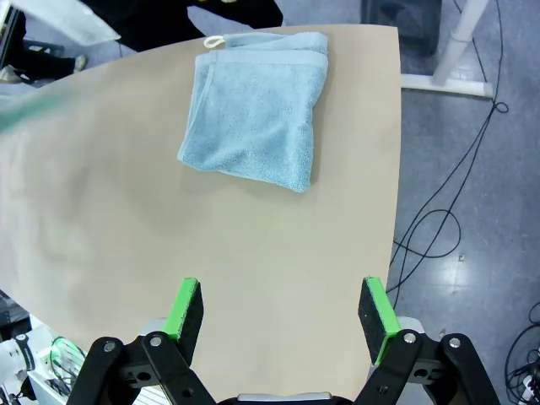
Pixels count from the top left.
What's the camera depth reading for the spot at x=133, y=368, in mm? 86
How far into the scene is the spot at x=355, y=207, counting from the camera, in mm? 348
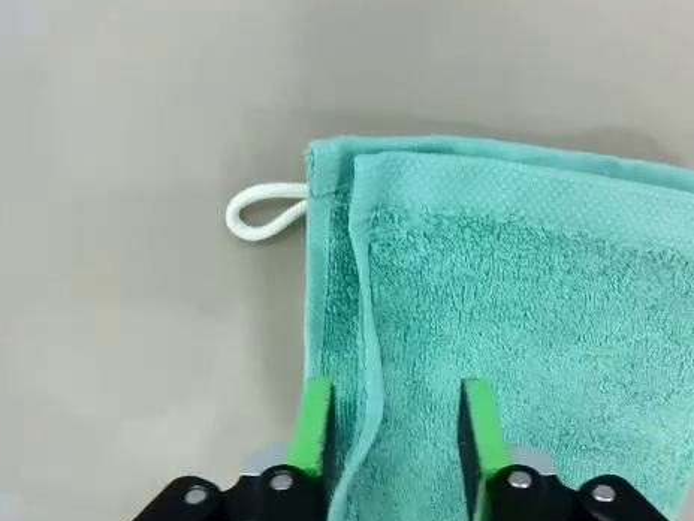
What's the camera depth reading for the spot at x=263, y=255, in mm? 198
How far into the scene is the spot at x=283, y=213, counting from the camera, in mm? 195
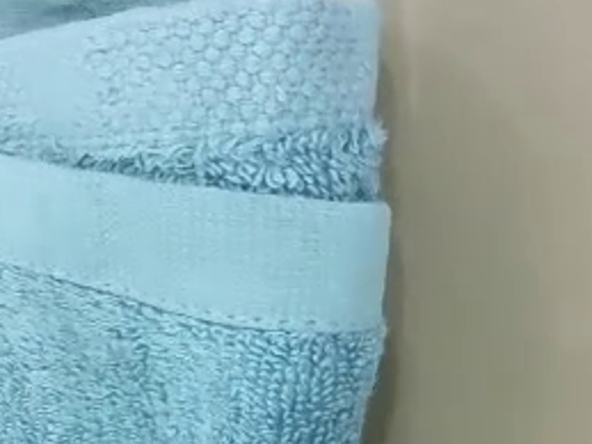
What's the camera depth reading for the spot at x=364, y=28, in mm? 118
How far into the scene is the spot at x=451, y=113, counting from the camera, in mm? 138
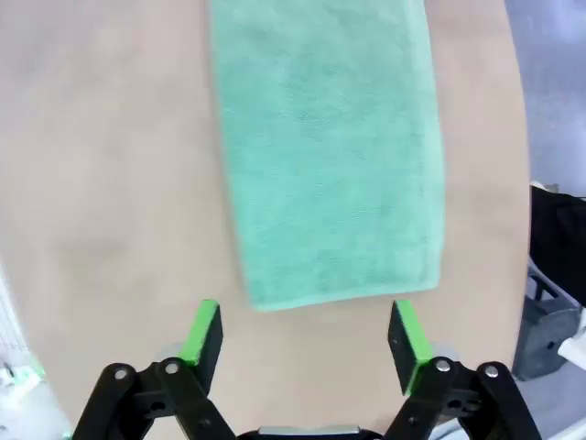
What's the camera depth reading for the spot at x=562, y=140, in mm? 1102
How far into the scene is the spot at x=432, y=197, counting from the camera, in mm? 270
